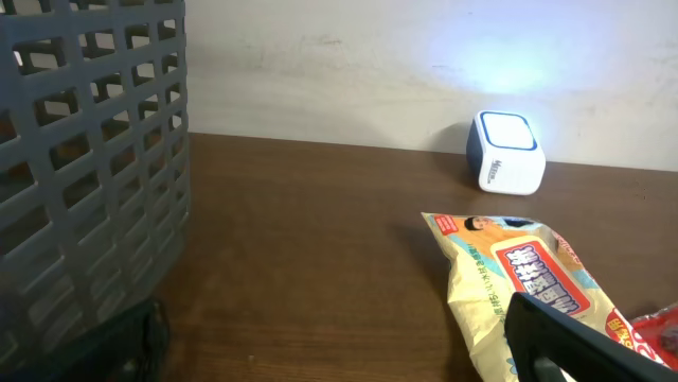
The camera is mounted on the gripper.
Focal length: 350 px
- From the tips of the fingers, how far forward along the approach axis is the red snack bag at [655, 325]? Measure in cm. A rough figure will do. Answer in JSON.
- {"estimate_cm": 14}
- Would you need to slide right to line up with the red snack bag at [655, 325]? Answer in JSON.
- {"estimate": true}
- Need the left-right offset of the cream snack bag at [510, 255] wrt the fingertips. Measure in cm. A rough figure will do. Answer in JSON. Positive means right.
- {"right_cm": 16}
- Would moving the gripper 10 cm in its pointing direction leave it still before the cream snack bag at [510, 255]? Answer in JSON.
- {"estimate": true}
